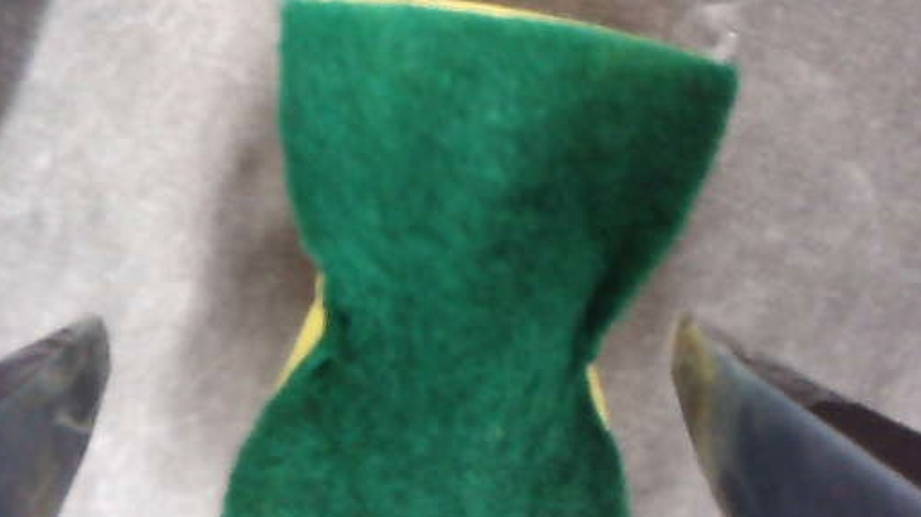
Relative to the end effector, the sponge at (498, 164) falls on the right.
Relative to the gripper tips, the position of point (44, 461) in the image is lower.
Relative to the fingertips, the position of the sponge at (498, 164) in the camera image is higher.
